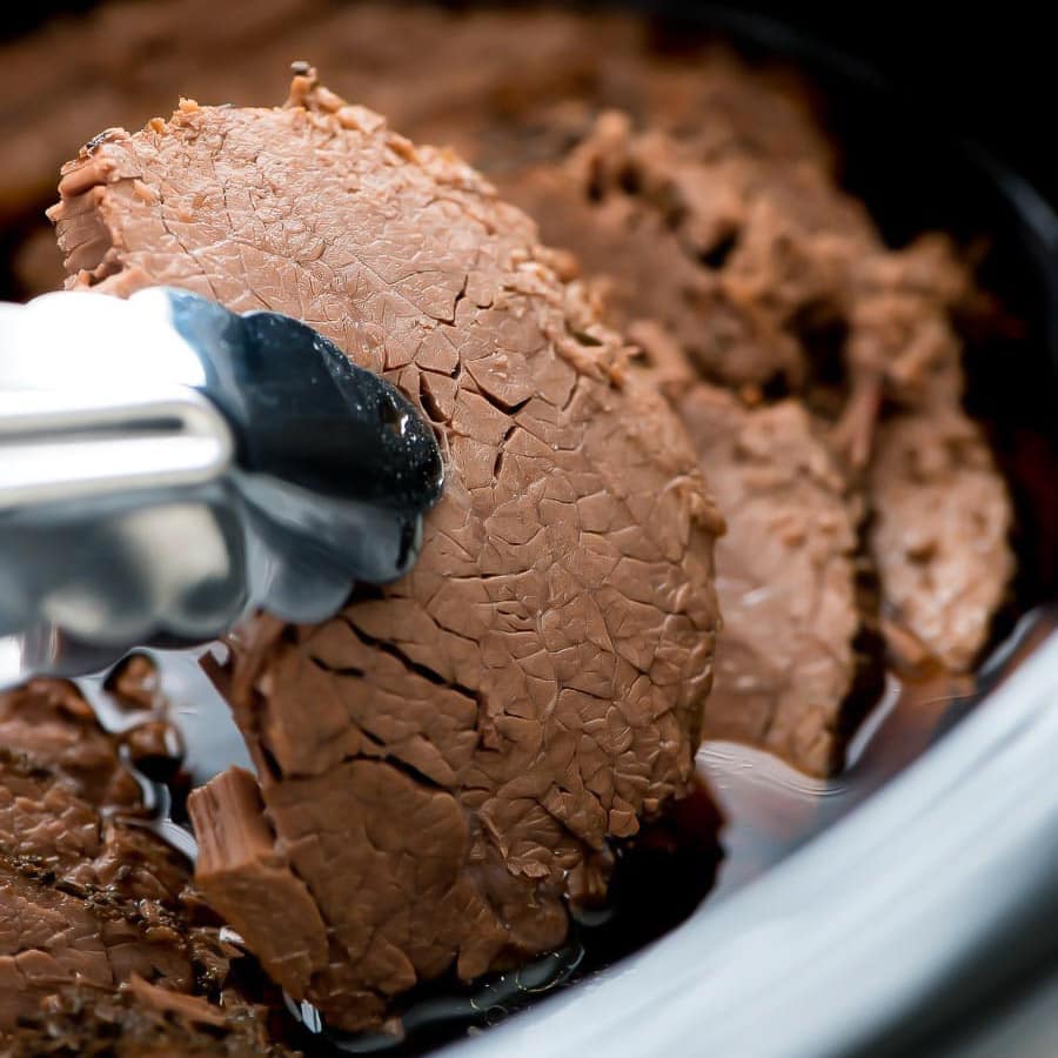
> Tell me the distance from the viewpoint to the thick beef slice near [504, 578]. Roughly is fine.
Approx. 22cm
